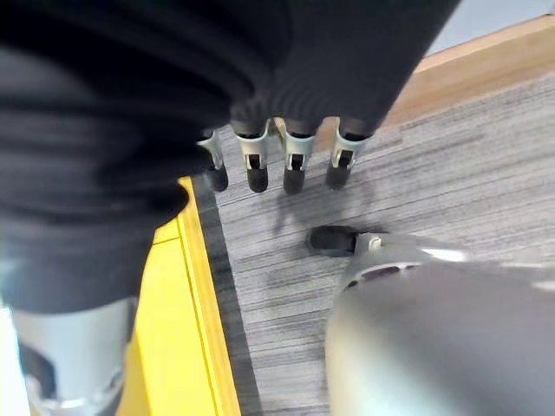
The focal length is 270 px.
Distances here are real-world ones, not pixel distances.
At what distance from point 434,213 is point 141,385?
0.685 metres

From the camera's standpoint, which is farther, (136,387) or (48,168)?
(136,387)

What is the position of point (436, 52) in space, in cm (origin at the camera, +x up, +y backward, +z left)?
(25.1, -40.4, -25.7)

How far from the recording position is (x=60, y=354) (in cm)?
9.8

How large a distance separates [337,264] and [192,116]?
2.032 ft

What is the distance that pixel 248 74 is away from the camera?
0.214 feet

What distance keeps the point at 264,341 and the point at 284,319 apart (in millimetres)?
84

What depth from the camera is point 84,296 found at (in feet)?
0.286

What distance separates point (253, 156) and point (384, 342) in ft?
0.460

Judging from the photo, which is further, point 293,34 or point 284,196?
point 284,196

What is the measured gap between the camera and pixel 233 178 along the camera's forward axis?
2.309 feet

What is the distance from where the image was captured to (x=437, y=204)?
0.584 m

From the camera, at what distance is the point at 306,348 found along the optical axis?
2.209ft

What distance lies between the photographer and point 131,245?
0.079m

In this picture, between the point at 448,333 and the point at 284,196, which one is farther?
the point at 284,196

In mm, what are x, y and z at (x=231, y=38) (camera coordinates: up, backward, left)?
(37, -55, 6)

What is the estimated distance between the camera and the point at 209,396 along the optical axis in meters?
0.495
